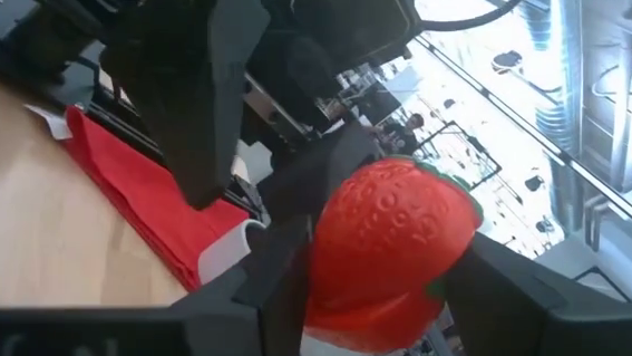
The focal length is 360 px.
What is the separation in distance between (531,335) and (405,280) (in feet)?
0.108

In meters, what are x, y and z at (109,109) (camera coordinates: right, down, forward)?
(-0.259, -0.086, 0.464)

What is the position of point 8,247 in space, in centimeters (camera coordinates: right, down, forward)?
(-23.1, 5.2, 28.1)

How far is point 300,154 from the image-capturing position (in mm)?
185

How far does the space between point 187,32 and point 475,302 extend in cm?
11.8

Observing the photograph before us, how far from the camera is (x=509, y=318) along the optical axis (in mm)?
65

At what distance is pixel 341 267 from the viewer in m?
0.092

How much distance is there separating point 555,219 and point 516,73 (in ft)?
5.083

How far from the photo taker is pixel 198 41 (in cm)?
12.1

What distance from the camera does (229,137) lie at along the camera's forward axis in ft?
0.370

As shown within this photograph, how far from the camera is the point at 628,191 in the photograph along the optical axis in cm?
311.4

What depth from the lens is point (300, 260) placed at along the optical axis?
3.29 inches

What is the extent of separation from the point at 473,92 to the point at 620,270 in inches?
88.59

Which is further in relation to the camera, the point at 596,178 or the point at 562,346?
the point at 596,178

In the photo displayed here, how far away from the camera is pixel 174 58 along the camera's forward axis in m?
0.125

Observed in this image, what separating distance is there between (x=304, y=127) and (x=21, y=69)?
0.357 m

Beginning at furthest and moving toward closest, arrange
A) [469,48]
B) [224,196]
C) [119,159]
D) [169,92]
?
1. [469,48]
2. [224,196]
3. [119,159]
4. [169,92]

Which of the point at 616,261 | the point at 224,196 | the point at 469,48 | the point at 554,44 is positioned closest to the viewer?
the point at 224,196

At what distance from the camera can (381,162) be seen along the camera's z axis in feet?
0.330

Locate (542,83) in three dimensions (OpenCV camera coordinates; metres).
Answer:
(2.184, -0.914, 3.371)

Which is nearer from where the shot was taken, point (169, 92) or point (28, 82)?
point (169, 92)

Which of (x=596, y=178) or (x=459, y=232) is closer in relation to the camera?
(x=459, y=232)

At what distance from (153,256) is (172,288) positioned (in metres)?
0.041
